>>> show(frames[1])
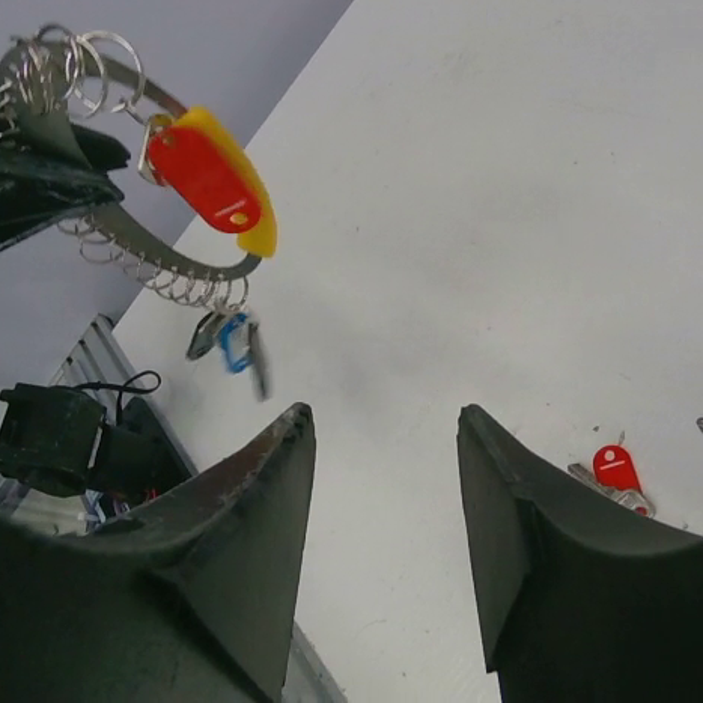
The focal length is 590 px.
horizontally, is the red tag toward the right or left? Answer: Left
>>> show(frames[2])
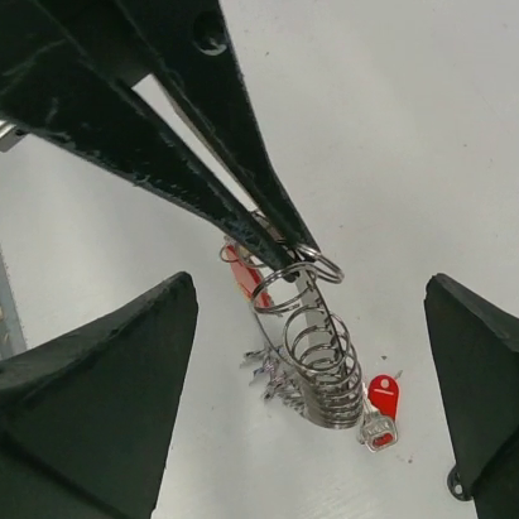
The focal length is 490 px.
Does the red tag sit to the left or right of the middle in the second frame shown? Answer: Right
